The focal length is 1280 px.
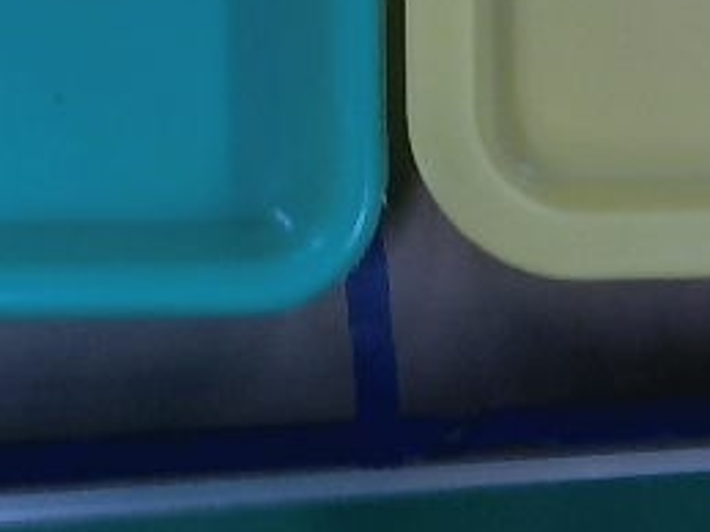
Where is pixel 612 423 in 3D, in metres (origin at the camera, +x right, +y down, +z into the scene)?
(0.061, 0.037, 0.299)

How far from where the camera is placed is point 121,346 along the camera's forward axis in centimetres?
28.8

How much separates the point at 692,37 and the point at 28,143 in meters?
0.153

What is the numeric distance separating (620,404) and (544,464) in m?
0.073

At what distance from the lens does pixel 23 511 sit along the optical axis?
0.220m

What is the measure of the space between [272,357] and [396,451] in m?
0.036

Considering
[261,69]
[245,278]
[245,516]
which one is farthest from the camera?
[261,69]

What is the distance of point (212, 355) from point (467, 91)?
0.272 feet

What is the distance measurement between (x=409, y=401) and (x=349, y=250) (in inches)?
1.86

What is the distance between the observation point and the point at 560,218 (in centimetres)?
26.7

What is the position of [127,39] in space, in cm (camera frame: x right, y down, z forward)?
(-5.1, -5.0, 28.6)

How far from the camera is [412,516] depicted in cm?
22.5

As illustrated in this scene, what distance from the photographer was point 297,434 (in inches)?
11.49

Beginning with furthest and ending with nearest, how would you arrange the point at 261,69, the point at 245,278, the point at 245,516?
1. the point at 261,69
2. the point at 245,278
3. the point at 245,516

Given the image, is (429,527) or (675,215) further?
(675,215)

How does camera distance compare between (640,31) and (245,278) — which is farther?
(640,31)

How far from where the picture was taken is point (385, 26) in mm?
271

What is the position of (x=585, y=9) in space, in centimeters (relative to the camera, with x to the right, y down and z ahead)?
(5.3, -5.9, 29.7)

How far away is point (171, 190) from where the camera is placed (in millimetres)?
287

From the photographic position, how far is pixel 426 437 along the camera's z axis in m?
0.295

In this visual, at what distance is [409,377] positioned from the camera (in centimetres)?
29.5

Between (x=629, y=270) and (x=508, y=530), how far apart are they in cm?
6.9

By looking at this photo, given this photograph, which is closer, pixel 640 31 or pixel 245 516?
pixel 245 516
